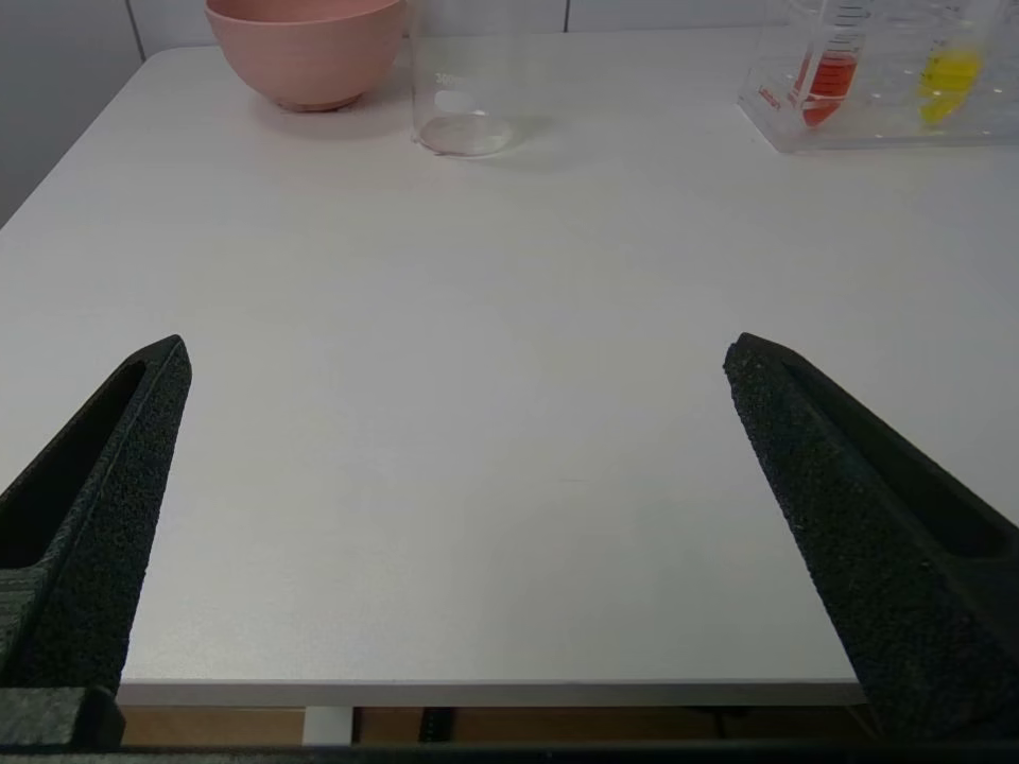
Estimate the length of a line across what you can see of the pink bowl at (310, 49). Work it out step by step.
Physical span ≈ 12.3 cm
Edge pixels: (225, 55), (395, 55)
Apparent span = 395 − 225 = 170 px
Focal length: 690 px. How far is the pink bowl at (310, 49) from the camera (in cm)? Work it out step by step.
Distance = focal length × physical span ÷ apparent span = 690 × 12.3 ÷ 170 = 49.9 cm
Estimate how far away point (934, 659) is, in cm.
7.2
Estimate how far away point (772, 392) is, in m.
0.107
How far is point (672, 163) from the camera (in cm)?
43.9
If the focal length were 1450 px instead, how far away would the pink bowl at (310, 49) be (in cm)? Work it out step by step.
Distance = focal length × physical span ÷ apparent span = 1450 × 12.3 ÷ 170 = 104.9 cm
